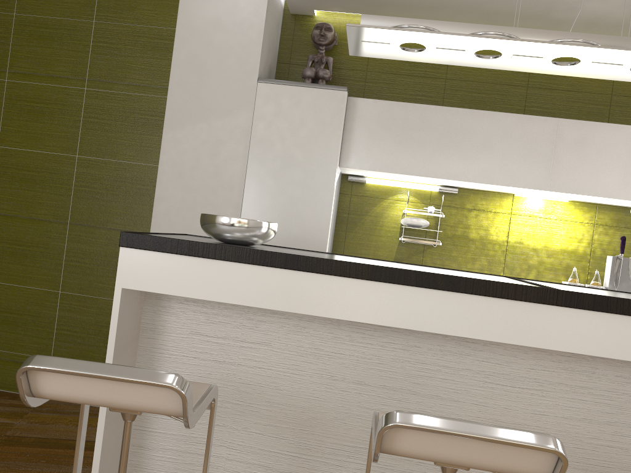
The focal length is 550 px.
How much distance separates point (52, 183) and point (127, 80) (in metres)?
0.78

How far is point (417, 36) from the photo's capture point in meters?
2.02

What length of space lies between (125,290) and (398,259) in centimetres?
207

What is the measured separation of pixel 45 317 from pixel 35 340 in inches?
6.3

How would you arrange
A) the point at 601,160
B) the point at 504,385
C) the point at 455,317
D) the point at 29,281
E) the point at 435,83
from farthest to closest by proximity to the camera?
1. the point at 435,83
2. the point at 29,281
3. the point at 601,160
4. the point at 504,385
5. the point at 455,317

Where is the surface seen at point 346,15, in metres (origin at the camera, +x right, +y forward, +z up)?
(0.21, 3.65, 1.48)

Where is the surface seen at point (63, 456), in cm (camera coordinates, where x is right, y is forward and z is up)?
(-121, 262, -105)

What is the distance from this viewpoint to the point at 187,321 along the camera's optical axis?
2.09 metres

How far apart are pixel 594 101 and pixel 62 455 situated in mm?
3657

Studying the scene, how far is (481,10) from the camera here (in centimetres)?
328

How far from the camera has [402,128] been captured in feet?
10.8

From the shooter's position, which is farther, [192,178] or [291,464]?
[192,178]

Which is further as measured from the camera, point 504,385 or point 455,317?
point 504,385

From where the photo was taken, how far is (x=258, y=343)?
6.76 feet

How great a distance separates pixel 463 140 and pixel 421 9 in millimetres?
867

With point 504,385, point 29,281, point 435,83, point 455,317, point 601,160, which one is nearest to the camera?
point 455,317

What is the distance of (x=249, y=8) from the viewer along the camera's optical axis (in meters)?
3.24

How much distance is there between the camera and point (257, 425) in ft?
6.75

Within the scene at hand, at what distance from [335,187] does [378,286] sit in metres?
1.48

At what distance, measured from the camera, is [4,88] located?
11.1ft

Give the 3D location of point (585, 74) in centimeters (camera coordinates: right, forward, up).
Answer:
(108, 219, 65)

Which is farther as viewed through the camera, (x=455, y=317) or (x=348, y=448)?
(x=348, y=448)

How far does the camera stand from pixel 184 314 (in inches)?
82.3
